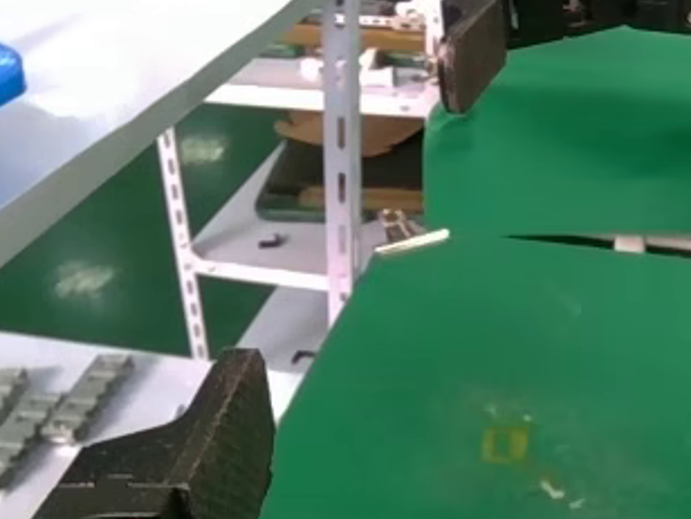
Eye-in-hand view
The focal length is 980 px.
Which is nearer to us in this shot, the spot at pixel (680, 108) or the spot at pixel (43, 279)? the spot at pixel (680, 108)
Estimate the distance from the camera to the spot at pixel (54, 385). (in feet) approximately 3.1 ft
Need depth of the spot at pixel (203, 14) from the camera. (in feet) approximately 2.1 ft
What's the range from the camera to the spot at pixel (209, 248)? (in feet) approximately 6.5 ft
